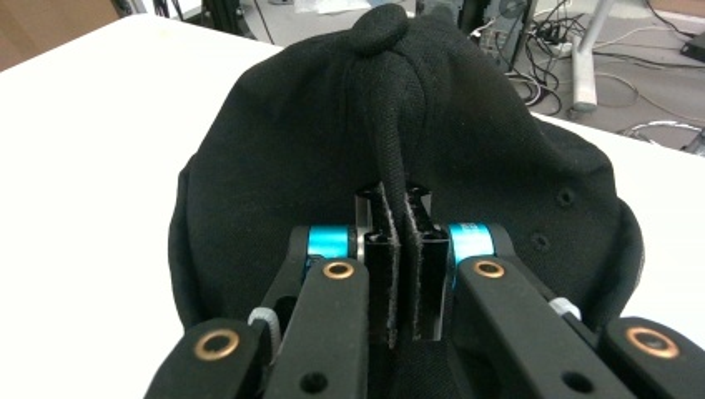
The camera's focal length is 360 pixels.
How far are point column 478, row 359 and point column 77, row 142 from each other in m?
0.280 m.
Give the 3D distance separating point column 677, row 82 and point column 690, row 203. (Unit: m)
1.676 m.
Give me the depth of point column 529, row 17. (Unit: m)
1.330 m.
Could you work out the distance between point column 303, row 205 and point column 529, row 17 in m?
1.529 m.
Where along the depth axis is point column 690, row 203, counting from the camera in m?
0.194 m.
